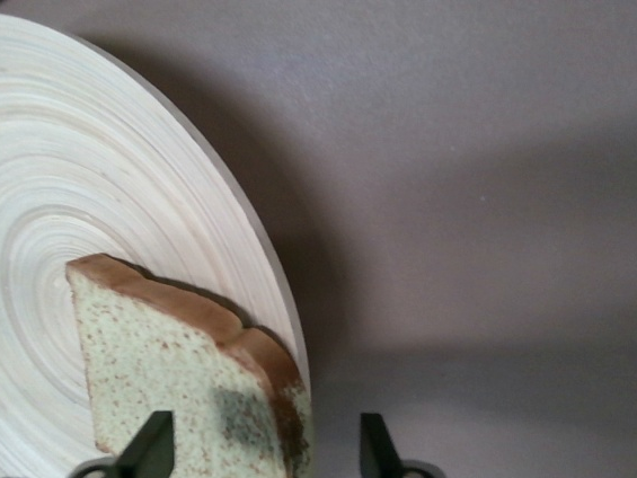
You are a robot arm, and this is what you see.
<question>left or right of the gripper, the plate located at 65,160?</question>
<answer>Left.</answer>
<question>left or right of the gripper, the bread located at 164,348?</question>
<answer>Left.</answer>
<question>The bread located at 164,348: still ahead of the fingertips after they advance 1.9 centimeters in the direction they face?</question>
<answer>yes</answer>
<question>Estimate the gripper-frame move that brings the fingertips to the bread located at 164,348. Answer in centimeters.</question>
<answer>The gripper should go 4.8 centimeters left, 2.3 centimeters up and 3.1 centimeters forward.</answer>
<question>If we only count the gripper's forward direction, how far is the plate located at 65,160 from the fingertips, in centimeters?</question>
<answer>Still 5.8 centimeters.</answer>
